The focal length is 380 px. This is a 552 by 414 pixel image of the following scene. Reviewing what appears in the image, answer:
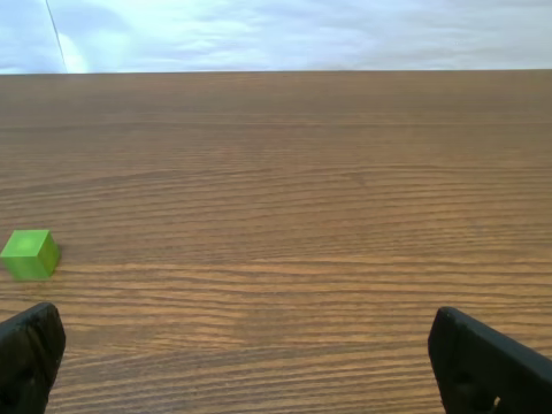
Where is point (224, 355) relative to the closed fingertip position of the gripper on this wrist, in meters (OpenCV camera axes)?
(-0.024, 0.061, 0.132)

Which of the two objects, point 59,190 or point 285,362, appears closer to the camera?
point 285,362

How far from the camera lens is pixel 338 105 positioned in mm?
507

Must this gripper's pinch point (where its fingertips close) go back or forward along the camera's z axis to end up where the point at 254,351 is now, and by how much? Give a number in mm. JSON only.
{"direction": "forward", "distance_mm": 136}

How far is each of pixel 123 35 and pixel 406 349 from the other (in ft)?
1.77

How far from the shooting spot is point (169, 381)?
0.22m

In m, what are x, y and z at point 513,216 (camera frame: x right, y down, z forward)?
(0.211, 0.009, 0.353)

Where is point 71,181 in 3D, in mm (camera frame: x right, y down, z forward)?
(-200, -25, 353)

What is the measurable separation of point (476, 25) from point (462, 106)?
159mm

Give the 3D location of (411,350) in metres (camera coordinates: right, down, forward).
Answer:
(0.085, 0.091, 0.244)

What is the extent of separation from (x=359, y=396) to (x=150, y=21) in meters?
0.53

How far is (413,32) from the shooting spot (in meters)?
0.58

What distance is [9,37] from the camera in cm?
51.1

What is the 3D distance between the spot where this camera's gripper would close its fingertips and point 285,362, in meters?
0.15

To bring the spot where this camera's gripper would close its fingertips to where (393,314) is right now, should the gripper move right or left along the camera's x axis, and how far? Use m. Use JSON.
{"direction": "right", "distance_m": 0.088}

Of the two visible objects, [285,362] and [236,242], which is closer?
[285,362]

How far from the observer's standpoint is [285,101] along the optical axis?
0.51 metres

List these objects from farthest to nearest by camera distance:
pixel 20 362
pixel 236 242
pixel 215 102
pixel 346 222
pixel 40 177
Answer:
pixel 215 102 > pixel 40 177 > pixel 346 222 > pixel 236 242 > pixel 20 362

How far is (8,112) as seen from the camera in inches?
17.83

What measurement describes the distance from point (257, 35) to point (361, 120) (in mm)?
212

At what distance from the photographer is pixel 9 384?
0.07 meters

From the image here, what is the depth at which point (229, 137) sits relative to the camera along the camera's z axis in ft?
1.42

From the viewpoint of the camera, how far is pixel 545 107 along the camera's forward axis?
0.53 meters

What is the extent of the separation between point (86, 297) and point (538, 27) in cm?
71.4

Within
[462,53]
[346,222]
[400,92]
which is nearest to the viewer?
[346,222]

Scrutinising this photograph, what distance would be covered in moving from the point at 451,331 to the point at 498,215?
0.30 m
